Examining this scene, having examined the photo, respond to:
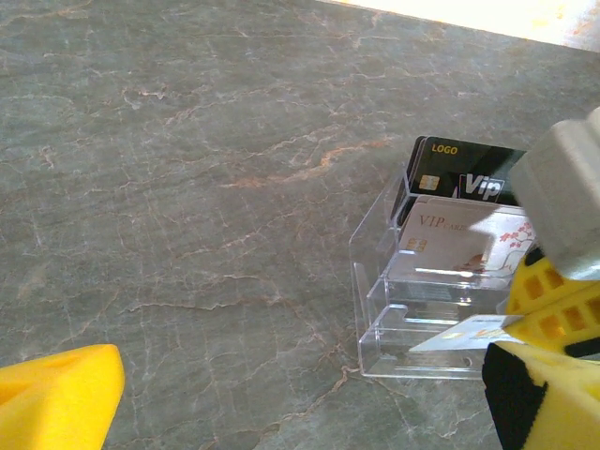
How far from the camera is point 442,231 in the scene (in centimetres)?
21.7

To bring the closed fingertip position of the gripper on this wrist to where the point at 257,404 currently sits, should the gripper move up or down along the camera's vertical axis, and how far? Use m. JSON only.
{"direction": "down", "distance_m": 0.074}

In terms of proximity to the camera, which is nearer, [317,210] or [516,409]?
[516,409]

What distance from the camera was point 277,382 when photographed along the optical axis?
9.10 inches

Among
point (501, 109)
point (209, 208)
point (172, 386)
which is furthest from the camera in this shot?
point (501, 109)

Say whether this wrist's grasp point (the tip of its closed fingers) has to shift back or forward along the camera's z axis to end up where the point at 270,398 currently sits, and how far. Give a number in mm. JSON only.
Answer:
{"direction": "forward", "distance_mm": 132}

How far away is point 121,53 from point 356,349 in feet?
1.13

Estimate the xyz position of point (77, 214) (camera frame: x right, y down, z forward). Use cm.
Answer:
(-15.6, -0.8, 26.1)

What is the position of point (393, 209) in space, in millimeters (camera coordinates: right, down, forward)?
(59, -10, 222)

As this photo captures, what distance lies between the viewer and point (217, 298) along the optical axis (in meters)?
0.25

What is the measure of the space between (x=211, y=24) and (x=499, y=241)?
368mm

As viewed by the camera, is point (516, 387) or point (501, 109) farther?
point (501, 109)

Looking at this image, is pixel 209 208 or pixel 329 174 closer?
pixel 209 208

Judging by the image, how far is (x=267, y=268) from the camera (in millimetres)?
270

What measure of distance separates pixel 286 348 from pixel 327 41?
36.0 centimetres

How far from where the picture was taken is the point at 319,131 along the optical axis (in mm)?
354

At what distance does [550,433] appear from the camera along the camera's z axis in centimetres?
6.9

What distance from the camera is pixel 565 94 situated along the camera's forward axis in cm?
48.9

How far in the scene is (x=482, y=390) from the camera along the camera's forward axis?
255 millimetres

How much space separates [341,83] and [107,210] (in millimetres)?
271

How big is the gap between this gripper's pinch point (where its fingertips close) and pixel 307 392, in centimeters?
15.5

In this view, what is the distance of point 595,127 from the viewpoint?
0.315 feet

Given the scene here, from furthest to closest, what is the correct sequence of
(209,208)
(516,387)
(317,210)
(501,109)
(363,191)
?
1. (501,109)
2. (363,191)
3. (317,210)
4. (209,208)
5. (516,387)

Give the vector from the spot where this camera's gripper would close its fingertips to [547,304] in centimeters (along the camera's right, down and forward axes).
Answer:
(11.4, 0.1, 7.3)

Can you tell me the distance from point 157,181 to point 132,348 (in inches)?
5.03

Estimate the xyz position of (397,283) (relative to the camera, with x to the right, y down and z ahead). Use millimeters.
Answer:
(65, 36, 233)

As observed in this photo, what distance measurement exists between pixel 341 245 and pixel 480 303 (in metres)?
0.11
